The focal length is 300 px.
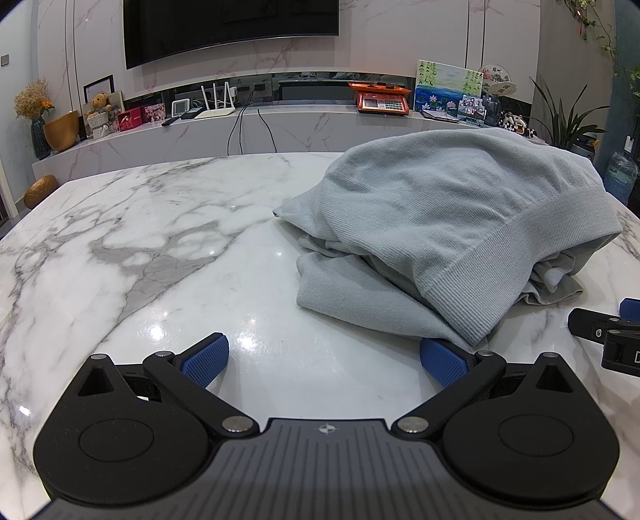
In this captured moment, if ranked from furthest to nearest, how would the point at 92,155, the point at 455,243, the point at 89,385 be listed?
the point at 92,155
the point at 455,243
the point at 89,385

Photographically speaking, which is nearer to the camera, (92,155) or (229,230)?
(229,230)

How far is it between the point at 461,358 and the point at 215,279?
0.160 meters

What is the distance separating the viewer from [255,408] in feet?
0.412

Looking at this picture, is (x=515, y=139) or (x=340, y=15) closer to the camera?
(x=515, y=139)

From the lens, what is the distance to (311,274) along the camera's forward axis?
0.177 metres

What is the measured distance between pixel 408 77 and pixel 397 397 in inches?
63.34

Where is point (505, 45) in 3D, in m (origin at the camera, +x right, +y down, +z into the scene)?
(0.989, -1.211, 1.074)

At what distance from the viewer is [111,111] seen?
1.320 metres

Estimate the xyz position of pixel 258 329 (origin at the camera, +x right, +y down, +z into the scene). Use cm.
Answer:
(-3.8, 3.6, 16.4)

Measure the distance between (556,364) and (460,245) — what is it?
0.075 m

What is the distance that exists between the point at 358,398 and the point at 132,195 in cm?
36.2

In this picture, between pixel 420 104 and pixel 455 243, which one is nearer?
pixel 455 243

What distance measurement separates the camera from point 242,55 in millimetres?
1234

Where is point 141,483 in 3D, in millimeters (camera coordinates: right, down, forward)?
(-34, 40, 36)

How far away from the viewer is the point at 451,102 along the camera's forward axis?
1293 millimetres

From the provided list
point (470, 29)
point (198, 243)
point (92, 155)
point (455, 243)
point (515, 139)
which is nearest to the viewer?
point (455, 243)

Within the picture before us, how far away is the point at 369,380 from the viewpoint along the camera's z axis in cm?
13.9

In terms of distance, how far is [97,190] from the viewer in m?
0.352

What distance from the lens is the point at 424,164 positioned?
165 mm

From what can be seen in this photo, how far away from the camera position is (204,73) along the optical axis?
4.226ft

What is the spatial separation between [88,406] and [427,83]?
166.1cm

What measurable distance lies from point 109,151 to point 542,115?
254.5 centimetres
